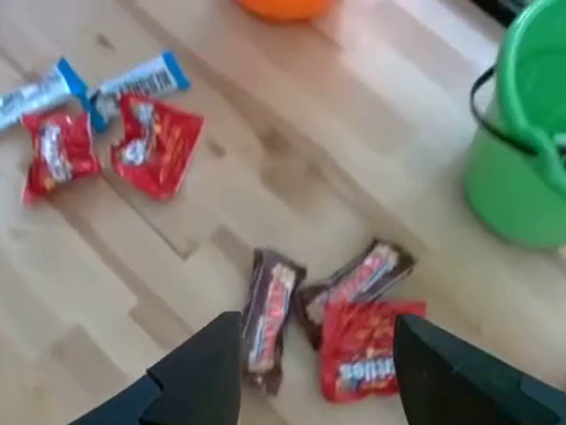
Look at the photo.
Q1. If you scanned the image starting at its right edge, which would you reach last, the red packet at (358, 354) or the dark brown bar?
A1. The dark brown bar

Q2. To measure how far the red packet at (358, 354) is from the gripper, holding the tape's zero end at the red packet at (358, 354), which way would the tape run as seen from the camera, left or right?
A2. Left

